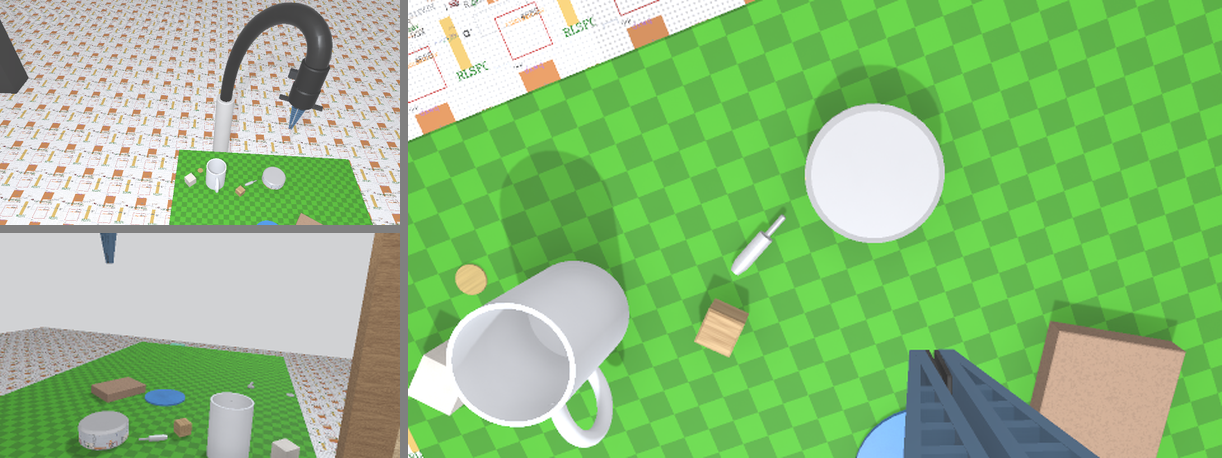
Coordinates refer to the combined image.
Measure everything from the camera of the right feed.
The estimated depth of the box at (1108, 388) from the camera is 44.9 cm.
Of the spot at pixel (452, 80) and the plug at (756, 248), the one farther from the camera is the spot at pixel (452, 80).
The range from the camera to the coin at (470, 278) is 47.0 cm.
